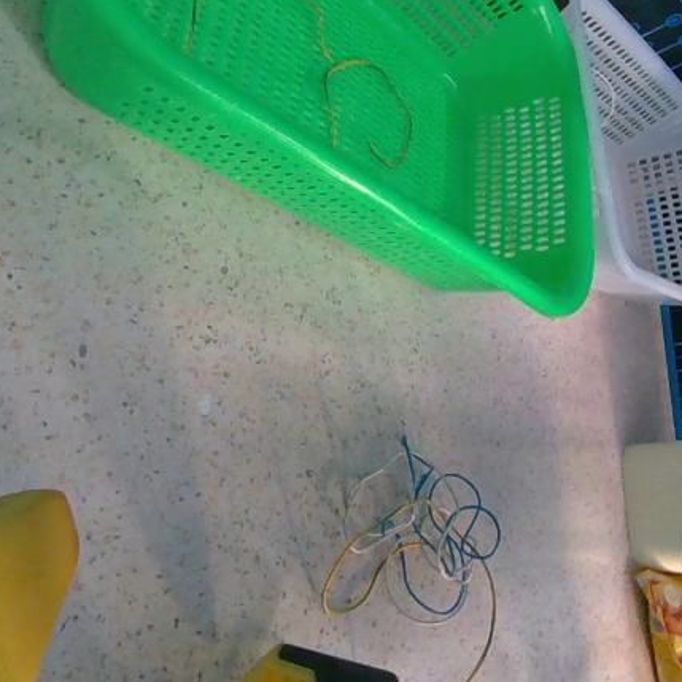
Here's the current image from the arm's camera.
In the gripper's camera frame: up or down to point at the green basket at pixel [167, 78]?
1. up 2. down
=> 1
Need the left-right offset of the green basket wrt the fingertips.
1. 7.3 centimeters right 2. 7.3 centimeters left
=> 2
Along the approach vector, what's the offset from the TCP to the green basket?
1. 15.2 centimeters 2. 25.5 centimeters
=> 1
